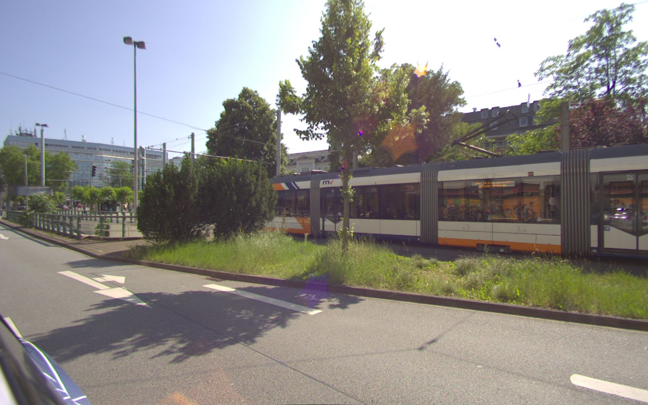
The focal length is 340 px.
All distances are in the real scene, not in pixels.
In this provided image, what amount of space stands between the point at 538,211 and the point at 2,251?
19580 millimetres

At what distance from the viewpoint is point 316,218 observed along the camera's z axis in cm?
1699

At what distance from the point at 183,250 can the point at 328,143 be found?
37.1 metres

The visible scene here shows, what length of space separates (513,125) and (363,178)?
216ft

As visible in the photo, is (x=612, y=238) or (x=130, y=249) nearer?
(x=612, y=238)

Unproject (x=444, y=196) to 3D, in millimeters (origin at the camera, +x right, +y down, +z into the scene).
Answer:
(4708, -156, 12580)

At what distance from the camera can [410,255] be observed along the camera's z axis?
31.8ft

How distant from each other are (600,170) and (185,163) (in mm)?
12660

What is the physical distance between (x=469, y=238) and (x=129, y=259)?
36.0ft

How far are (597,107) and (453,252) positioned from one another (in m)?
15.7

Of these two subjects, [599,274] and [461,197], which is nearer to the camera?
[599,274]

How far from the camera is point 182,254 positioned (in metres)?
9.13

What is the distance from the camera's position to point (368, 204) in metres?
16.6

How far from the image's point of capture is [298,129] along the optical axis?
7.19 metres

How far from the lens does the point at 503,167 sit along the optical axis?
36.6 feet

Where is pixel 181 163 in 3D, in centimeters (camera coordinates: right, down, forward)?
(-480, -129, 1174)

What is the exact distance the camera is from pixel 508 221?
36.2 feet

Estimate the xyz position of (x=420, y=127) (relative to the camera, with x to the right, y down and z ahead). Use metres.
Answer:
(2.57, -1.80, 8.50)

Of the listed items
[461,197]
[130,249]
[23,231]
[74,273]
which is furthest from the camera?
[23,231]

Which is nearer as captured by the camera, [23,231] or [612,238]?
[612,238]

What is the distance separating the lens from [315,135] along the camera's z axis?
301 inches

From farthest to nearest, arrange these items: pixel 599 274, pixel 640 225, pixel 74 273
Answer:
pixel 640 225 → pixel 74 273 → pixel 599 274

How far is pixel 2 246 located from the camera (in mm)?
13896
